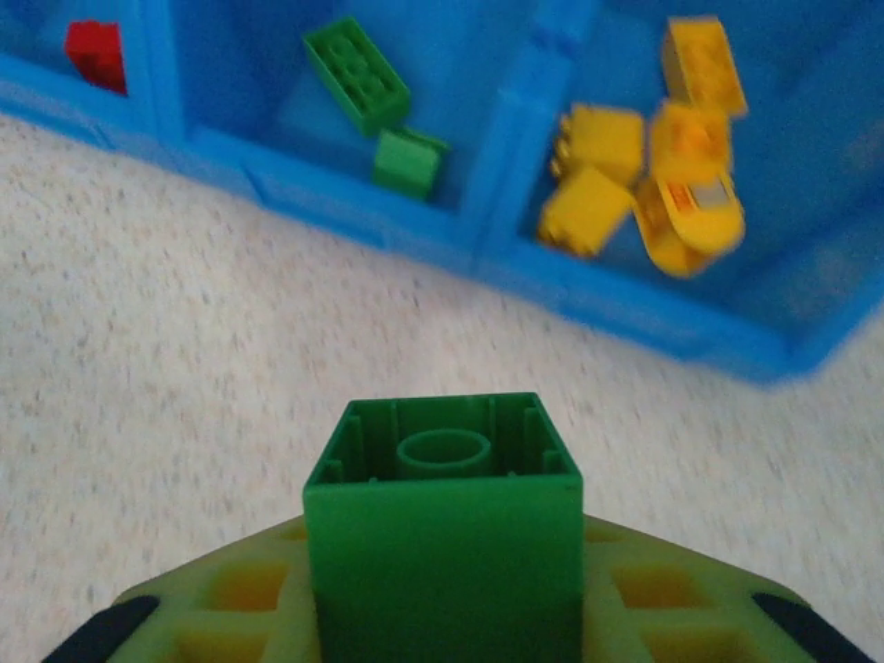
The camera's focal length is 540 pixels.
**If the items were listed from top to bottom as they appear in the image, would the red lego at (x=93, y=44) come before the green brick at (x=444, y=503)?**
yes

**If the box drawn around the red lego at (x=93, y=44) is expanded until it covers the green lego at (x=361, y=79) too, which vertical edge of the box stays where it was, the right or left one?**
left

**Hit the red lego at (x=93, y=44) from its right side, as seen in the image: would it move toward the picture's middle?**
no

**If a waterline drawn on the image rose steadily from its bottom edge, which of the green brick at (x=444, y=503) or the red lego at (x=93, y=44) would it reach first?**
the green brick

